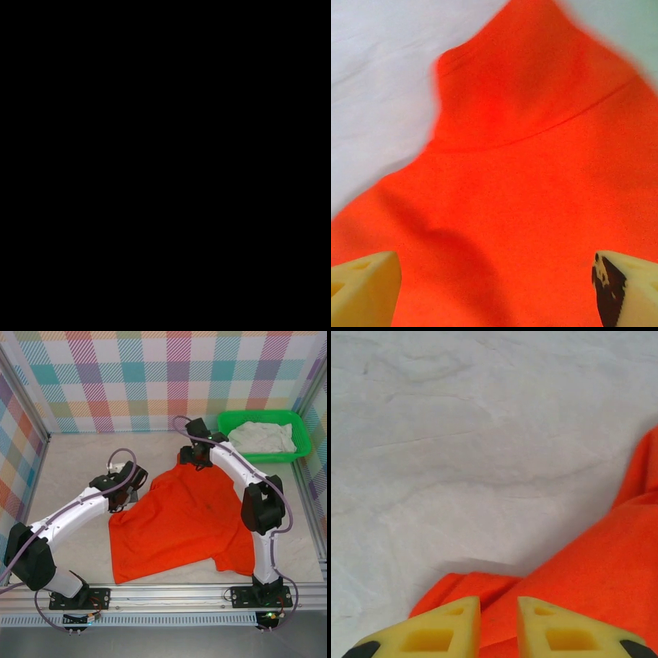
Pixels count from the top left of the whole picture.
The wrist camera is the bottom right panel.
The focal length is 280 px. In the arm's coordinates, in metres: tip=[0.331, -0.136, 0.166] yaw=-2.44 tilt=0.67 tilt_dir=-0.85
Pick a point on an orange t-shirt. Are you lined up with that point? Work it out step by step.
Orange t-shirt: at (645, 569)
Where the gripper would land if lowered vertically: (500, 585)
Error right in the picture ≈ 0.107 m
Error up in the picture ≈ 0.012 m
Picture right, in the arm's axes = (cos(yaw), sin(yaw)) = (cos(-2.44), sin(-2.44)) = (-0.764, -0.645)
Picture up, in the arm's axes = (-sin(yaw), cos(yaw)) = (0.645, -0.764)
Move = error right * picture right + error up * picture up = 0.107 * (-0.764, -0.645) + 0.012 * (0.645, -0.764) = (-0.074, -0.078) m
Target = tip + move = (0.331, -0.136) + (-0.074, -0.078) = (0.257, -0.214) m
Length of the move = sqrt((-0.074)^2 + (-0.078)^2) = 0.108 m
Lined up (within 0.02 m)? 0.108 >= 0.02, so no
